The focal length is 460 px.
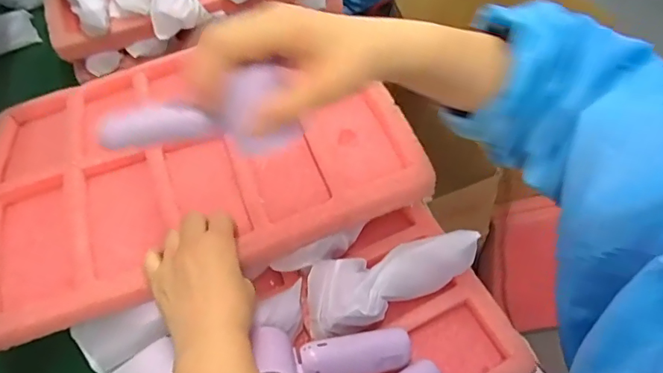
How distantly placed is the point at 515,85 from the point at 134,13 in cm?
56.3

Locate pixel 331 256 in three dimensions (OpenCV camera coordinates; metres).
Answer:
(0.000, 0.074, 0.482)

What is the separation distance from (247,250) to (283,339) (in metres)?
0.087

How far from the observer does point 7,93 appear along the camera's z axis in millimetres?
863

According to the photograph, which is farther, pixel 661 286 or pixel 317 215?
pixel 317 215

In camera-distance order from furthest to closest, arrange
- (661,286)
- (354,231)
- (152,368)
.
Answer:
(354,231), (152,368), (661,286)

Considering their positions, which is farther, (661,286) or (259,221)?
(259,221)

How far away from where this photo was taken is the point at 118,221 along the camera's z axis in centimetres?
44.6

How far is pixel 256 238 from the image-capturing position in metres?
0.434

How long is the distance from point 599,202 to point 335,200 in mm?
227

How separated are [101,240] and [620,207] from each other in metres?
0.425

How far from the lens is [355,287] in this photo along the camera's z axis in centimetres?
42.0

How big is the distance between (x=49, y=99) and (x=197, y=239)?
36.4 centimetres

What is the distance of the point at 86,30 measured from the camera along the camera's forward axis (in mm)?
668

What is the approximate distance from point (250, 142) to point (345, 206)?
15.8 centimetres

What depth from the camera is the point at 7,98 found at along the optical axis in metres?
0.868

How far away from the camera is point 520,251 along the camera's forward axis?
1.044 metres

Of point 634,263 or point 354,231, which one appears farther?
point 354,231

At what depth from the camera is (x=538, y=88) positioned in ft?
1.186

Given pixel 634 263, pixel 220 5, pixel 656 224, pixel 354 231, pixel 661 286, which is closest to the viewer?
pixel 661 286

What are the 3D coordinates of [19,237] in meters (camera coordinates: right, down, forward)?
(-0.297, 0.050, 0.451)

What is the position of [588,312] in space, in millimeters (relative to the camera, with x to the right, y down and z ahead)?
(217, 106, 379)

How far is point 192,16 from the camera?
665 millimetres
